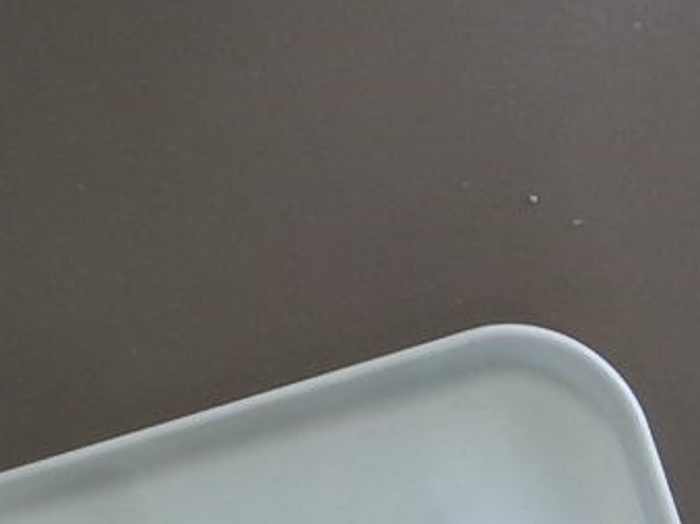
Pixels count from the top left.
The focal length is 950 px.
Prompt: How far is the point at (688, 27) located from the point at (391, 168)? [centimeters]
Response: 8.8 cm.

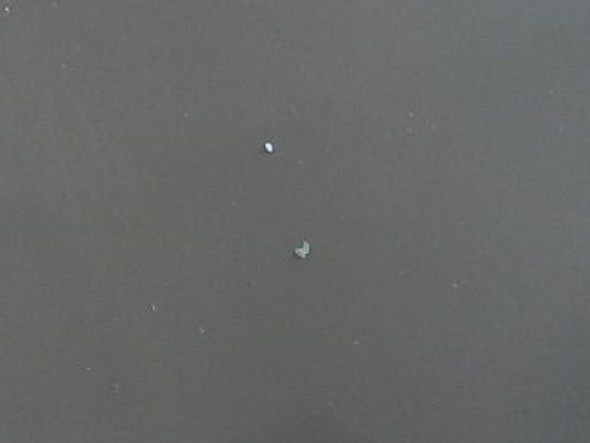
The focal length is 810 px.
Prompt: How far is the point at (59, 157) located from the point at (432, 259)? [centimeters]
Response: 14.5 cm.

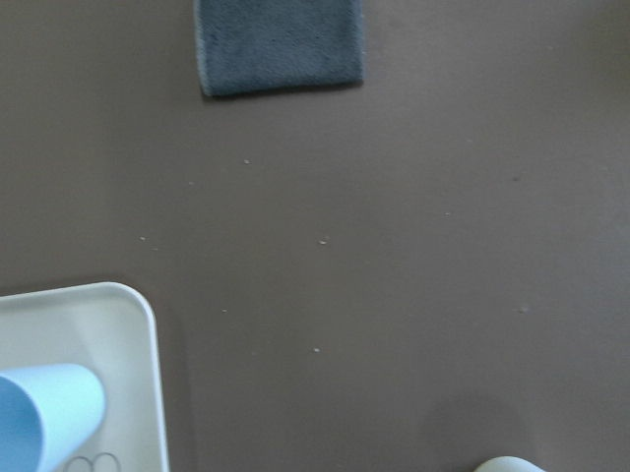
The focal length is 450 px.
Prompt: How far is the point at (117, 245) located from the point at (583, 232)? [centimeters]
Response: 33.9 cm.

